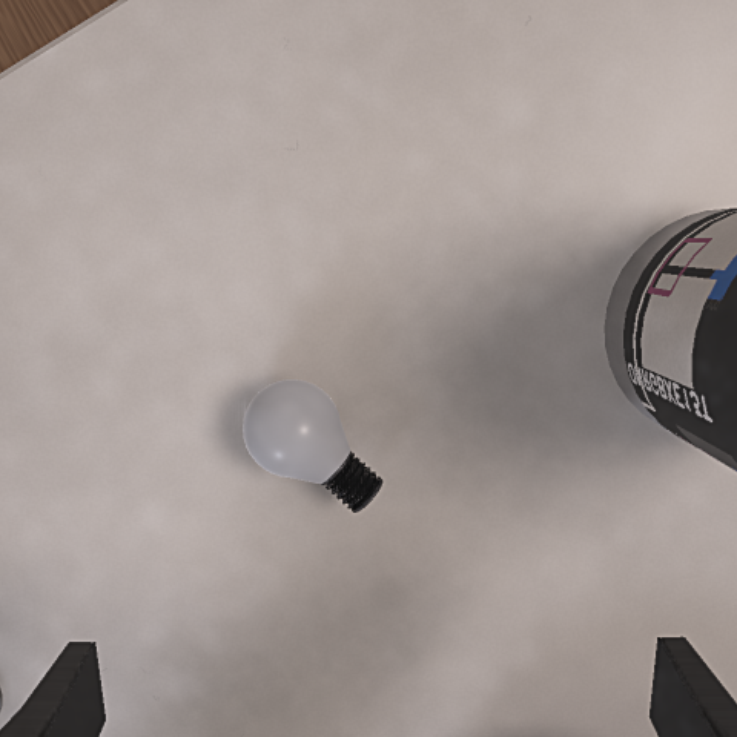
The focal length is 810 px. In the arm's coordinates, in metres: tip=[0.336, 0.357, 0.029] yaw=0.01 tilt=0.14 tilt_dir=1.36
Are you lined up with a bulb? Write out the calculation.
Bulb: pixel (306, 441)
Spot straight below the gripper: (365, 550)
Error right in the image: about -0.015 m
Error up in the image: about 0.038 m
Image right, in the arm's axes = (cos(yaw), sin(yaw)) = (cos(0.01), sin(0.01)) = (1.000, 0.010)
Image up, in the arm's axes = (-sin(yaw), cos(yaw)) = (-0.010, 1.000)
Move = error right * image right + error up * image up = -0.015 * (1.000, 0.010) + 0.038 * (-0.010, 1.000) = (-0.015, 0.038) m
Target = tip + move = (0.336, 0.357) + (-0.015, 0.038) = (0.321, 0.395) m
Distance to move = sqrt((-0.015)^2 + 0.038^2) = 0.041 m
Lined up (within 0.02 m)? 0.041 >= 0.02, so no
